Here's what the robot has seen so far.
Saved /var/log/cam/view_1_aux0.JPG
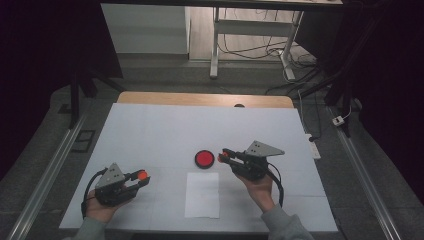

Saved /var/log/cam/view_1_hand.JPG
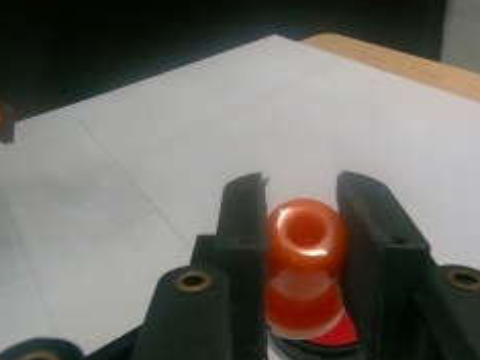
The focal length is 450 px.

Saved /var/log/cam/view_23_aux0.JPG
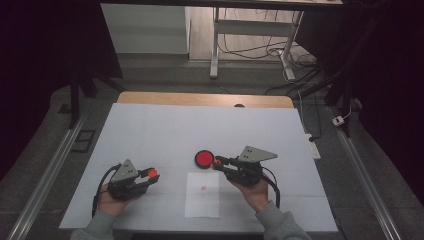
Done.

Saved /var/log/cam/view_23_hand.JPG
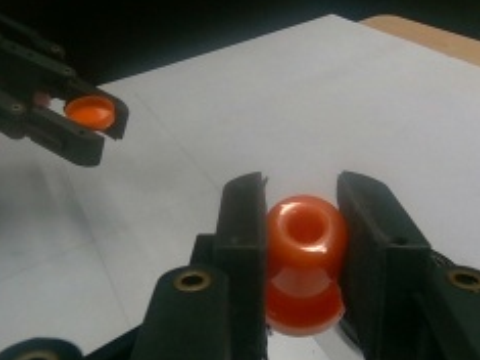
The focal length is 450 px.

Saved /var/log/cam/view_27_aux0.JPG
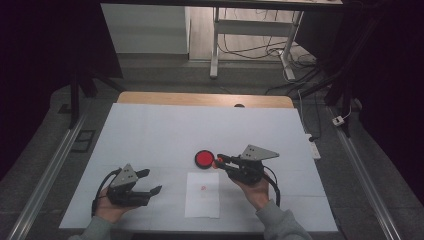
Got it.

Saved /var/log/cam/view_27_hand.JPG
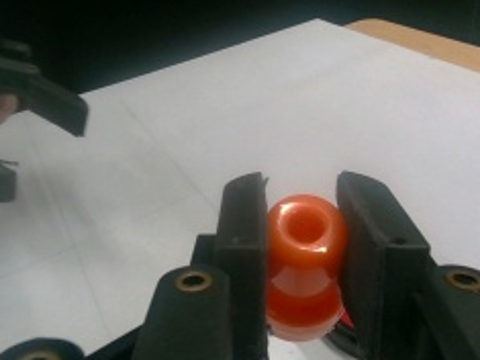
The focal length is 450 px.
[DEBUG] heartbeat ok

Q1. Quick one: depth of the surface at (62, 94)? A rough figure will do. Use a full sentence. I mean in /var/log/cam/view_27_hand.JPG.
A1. The surface at (62, 94) appears at a camera distance of 0.29 m.

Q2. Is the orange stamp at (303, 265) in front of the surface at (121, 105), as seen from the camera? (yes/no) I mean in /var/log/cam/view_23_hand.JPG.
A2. Yes.

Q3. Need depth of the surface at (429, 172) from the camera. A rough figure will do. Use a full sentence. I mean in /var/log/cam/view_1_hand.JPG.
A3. Looking through the camera, the surface at (429, 172) is about 0.32 m away.

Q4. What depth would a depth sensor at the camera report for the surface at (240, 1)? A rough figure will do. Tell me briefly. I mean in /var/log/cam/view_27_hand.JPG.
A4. The scene depth at the surface at (240, 1) is 0.63 m.

